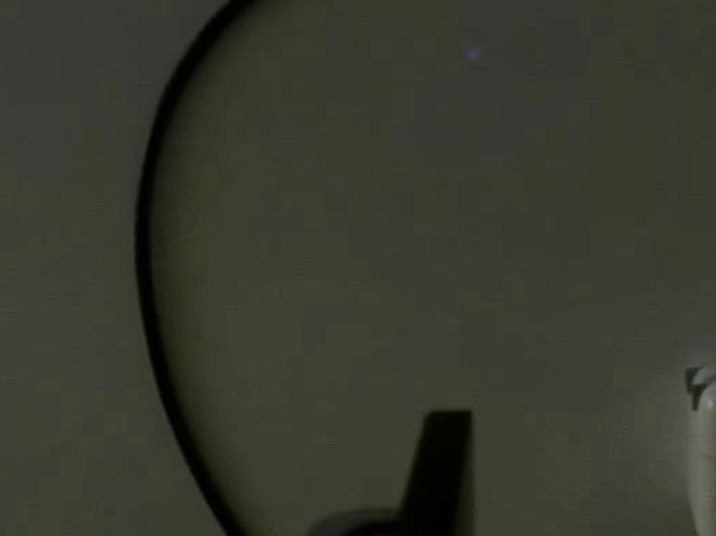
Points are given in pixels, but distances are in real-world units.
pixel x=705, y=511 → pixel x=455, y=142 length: 10.7 centimeters
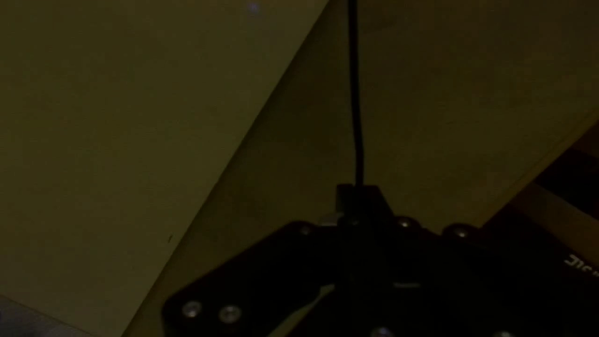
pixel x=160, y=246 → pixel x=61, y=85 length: 10.4 centimeters
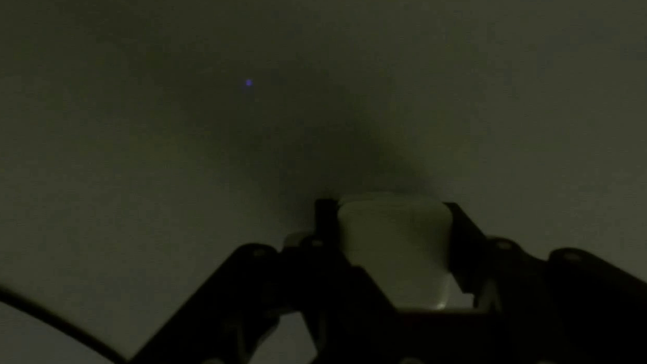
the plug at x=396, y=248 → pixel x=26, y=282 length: 16.2 centimeters
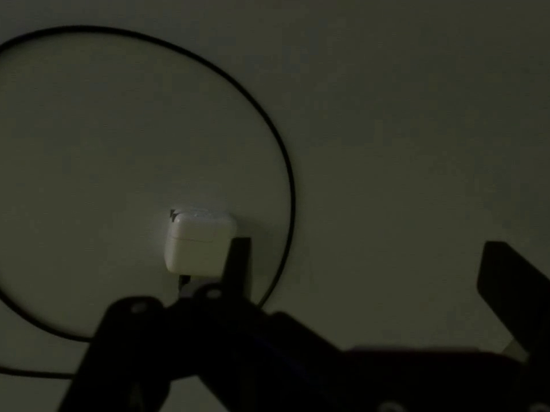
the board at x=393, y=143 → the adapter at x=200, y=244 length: 18.7 centimeters
